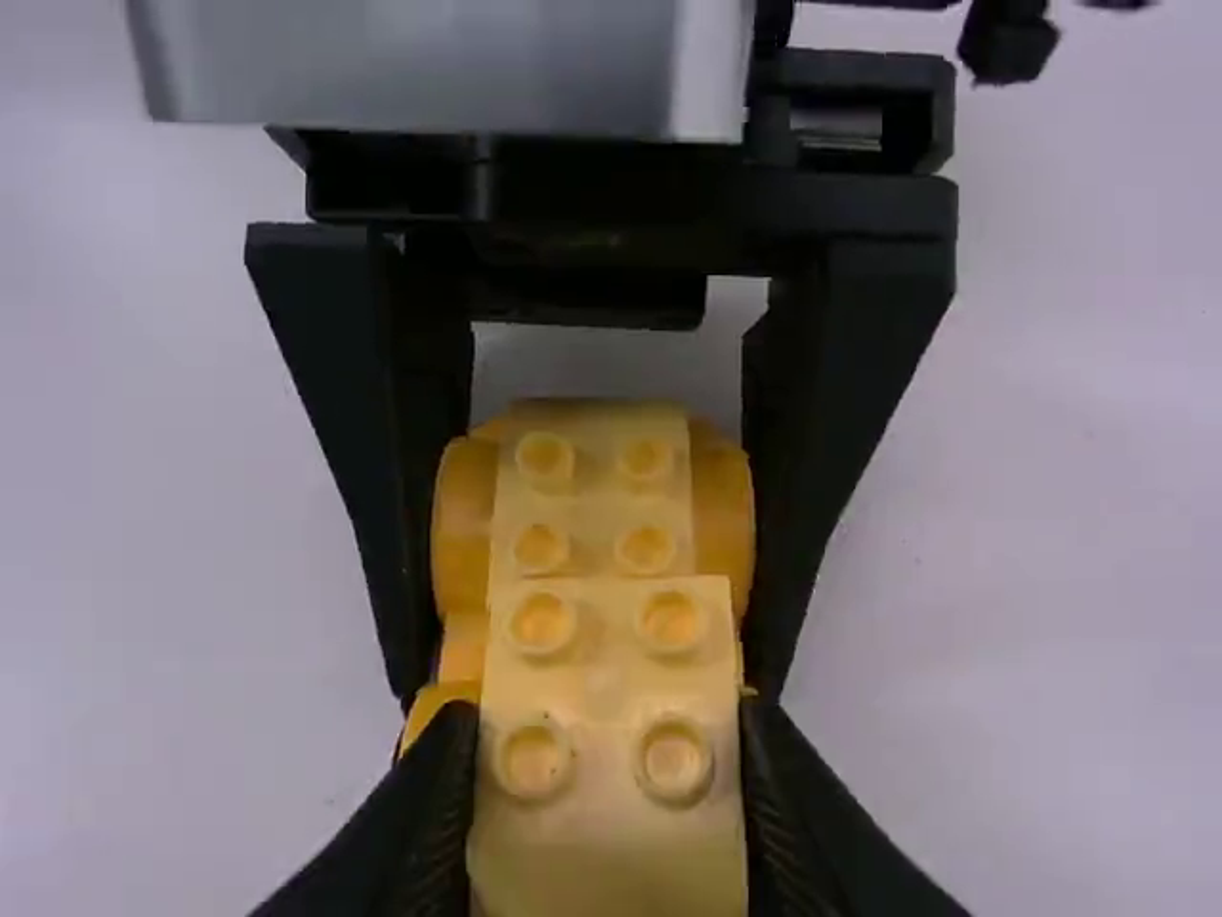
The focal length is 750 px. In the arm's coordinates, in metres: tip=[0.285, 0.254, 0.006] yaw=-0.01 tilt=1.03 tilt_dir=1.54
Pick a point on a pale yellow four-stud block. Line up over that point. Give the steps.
Pale yellow four-stud block: pixel (608, 862)
Spot straight below the gripper: (618, 742)
Offset right in the image ~ -0.002 m
Offset up in the image ~ -0.015 m
Image right, in the arm's axes = (cos(yaw), sin(yaw)) = (cos(-0.01), sin(-0.01)) = (1.000, -0.010)
Image up, in the arm's axes = (-sin(yaw), cos(yaw)) = (0.010, 1.000)
Move = offset right * image right + offset up * image up = -0.002 * (1.000, -0.010) + (-0.015) * (0.010, 1.000) = (-0.002, -0.015) m
Target = tip + move = (0.285, 0.254) + (-0.002, -0.015) = (0.283, 0.239) m
Length of the move = sqrt((-0.002)**2 + (-0.015)**2) = 0.015 m
Already lined up (within 0.02 m)? 0.015 < 0.02, so yes
